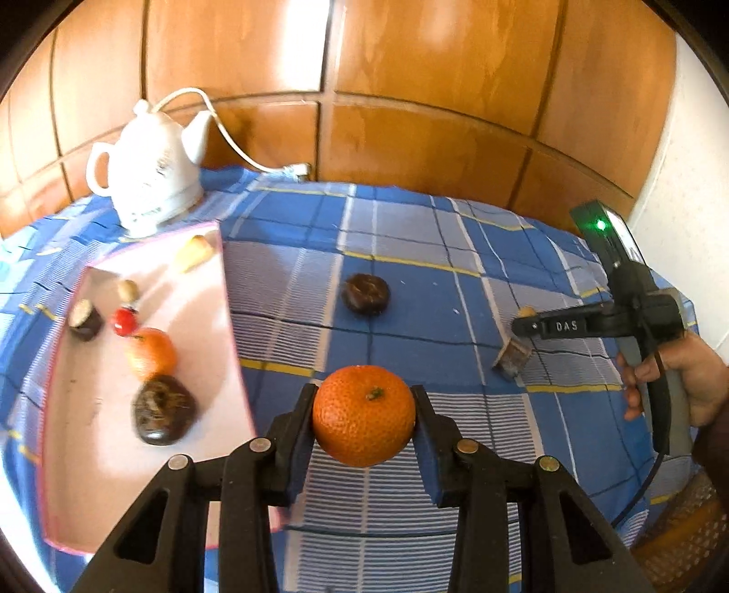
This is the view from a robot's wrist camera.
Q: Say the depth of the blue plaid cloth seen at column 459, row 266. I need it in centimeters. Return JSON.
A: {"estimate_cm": 32.4}
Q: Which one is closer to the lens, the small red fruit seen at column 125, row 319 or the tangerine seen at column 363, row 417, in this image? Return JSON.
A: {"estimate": "tangerine"}
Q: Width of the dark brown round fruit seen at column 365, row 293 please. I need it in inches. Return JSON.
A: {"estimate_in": 1.7}
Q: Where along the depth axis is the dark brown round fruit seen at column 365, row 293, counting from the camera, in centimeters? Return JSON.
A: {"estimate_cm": 23.8}
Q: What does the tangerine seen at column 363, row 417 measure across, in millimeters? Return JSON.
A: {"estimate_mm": 36}
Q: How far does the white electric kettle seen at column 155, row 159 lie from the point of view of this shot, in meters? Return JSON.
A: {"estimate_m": 0.250}
